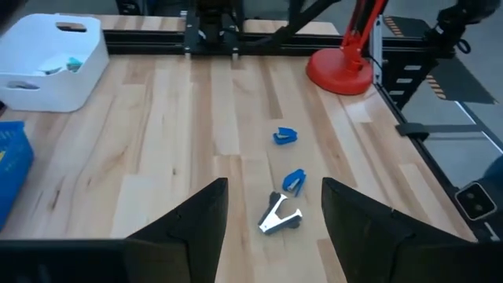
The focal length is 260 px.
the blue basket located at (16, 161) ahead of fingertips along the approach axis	0.21m
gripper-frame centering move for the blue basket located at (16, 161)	0.32m to the left and 0.08m down
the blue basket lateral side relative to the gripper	left
